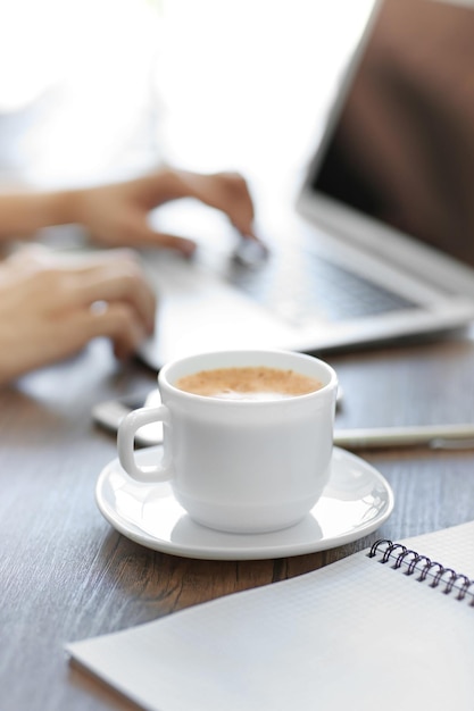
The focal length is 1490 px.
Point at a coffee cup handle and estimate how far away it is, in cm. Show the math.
Pixel: (129, 444)
Edges: (139, 409), (143, 483)
Size in pixels = √((143 - 139)² + (483 - 409)²) = 74 px
Actual size ≈ 3.6 cm
Depth = focal length × actual size / size in pixels = 1490 × 3.6 / 74 = 72.5 cm
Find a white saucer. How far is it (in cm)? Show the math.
Pixel: (189, 538)
Edges: (105, 516), (391, 509)
Size in pixels = √((391 - 105)² + (516 - 509)²) = 286 px
Actual size ≈ 14.2 cm
Depth = focal length × actual size / size in pixels = 1490 × 14.2 / 286 = 74.0 cm
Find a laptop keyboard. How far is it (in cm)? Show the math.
Pixel: (314, 289)
Edges: (227, 275), (414, 304)
Size in pixels = √((414 - 227)² + (304 - 275)²) = 189 px
Actual size ≈ 14.9 cm
Depth = focal length × actual size / size in pixels = 1490 × 14.9 / 189 = 117.5 cm
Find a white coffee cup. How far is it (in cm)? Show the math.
Pixel: (240, 445)
Edges: (117, 445), (331, 443)
Size in pixels = √((331 - 117)² + (445 - 443)²) = 214 px
Actual size ≈ 10.2 cm
Depth = focal length × actual size / size in pixels = 1490 × 10.2 / 214 = 71.0 cm
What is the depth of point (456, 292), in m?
1.165
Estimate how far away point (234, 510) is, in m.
0.712
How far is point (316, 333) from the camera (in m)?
1.057
